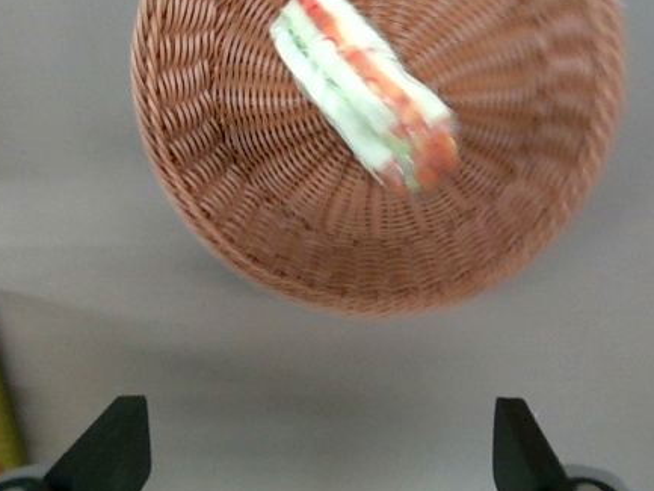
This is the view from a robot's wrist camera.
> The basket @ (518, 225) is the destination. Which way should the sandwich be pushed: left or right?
right
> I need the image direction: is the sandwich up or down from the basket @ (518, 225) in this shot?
up
